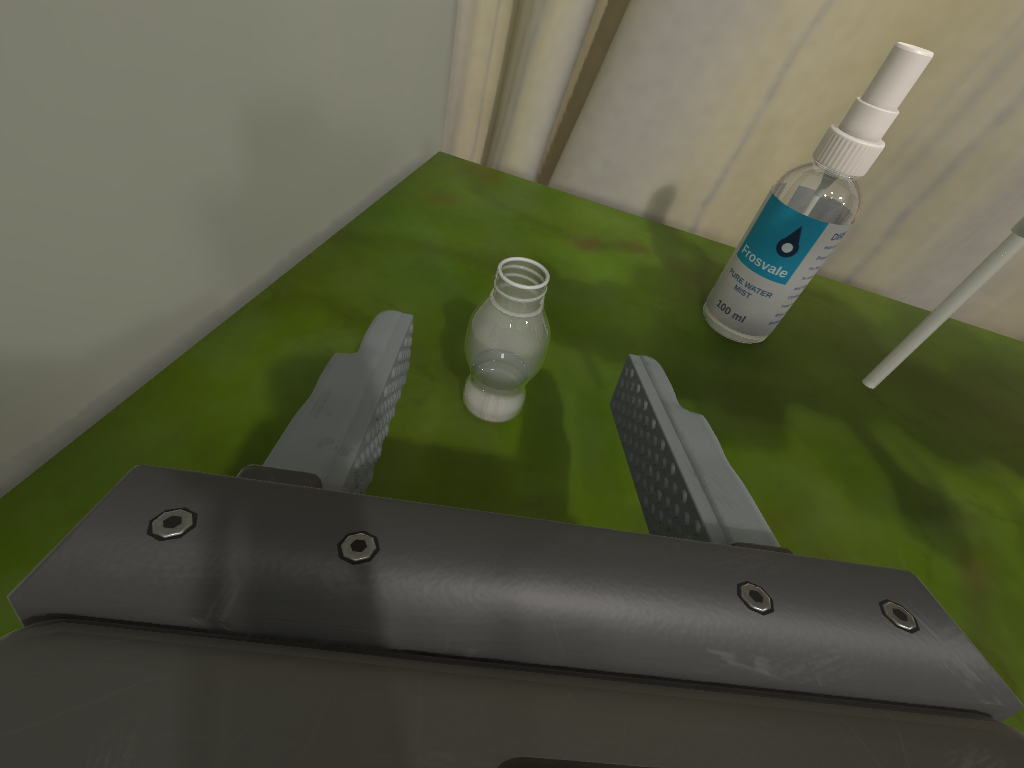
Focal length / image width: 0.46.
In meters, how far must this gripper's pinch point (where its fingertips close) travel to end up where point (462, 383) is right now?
0.067

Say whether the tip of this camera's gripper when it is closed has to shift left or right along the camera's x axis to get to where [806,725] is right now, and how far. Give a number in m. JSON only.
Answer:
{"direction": "right", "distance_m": 0.028}

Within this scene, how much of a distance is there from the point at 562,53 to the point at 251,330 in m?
0.267

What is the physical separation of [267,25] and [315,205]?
0.286ft

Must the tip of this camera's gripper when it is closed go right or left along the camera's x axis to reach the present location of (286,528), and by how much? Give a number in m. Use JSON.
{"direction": "left", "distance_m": 0.028}

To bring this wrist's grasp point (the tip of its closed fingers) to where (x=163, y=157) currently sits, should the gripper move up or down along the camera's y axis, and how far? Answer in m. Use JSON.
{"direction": "up", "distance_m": 0.073}

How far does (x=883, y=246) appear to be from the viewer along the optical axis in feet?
1.112

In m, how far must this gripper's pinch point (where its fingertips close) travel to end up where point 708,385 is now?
0.136

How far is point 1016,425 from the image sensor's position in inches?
10.76

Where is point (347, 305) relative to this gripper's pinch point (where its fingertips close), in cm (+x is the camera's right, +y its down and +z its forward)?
(-8.1, -3.1, 8.4)

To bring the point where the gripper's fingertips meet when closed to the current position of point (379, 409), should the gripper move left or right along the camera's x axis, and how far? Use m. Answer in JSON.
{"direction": "left", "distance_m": 0.030}

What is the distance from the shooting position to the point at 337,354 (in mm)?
116

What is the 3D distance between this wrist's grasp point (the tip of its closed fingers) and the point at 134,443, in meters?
0.135

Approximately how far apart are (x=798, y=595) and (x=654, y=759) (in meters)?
0.033

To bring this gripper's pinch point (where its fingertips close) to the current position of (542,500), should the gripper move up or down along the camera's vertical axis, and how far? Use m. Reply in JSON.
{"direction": "down", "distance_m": 0.050}

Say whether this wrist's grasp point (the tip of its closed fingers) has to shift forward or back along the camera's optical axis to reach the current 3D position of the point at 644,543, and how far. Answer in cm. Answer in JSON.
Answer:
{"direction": "back", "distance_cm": 8.5}

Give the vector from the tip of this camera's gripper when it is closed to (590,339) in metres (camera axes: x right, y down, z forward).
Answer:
(0.039, -0.016, 0.101)

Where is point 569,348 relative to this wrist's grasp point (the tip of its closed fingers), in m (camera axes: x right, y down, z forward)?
(0.027, -0.011, 0.093)

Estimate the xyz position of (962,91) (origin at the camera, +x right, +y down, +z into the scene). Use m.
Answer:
(0.260, -0.169, 0.282)

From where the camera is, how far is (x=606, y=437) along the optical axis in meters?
0.210
